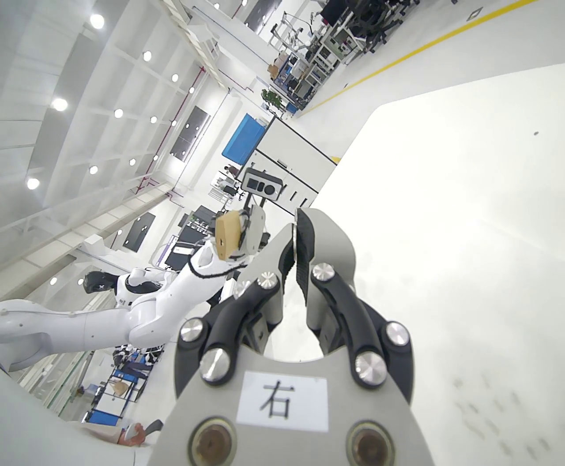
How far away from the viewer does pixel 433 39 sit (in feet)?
6.266

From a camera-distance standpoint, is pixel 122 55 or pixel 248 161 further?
pixel 122 55

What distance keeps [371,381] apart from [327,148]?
3.083 m

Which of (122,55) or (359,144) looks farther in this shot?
(122,55)

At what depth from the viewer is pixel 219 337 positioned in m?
0.065

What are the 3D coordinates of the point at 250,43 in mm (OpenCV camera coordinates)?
(-840, -4050, 4604)

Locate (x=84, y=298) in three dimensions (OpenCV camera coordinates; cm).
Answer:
(-466.4, 172.3, 448.7)

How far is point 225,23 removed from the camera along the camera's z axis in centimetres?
436.0

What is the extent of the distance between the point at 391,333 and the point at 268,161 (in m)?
2.013

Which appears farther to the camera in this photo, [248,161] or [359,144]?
[248,161]

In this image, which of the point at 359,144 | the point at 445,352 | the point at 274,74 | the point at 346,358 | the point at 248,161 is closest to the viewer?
the point at 346,358

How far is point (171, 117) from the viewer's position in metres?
5.429

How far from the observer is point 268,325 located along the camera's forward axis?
0.273ft

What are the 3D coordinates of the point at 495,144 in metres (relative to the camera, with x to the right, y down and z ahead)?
(0.241, -0.091, 0.234)

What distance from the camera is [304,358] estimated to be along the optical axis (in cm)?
34.2

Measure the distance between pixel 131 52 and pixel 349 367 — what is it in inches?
214.41

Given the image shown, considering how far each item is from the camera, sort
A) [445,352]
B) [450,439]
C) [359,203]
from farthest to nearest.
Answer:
[359,203] > [445,352] > [450,439]

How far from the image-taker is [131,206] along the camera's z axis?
16.783 ft

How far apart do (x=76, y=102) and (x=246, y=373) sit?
489.6 cm

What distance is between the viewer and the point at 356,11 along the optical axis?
121.48 inches

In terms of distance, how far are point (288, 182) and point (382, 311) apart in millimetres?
1903

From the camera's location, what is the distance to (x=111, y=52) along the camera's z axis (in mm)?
3125

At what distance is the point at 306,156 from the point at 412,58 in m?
1.533
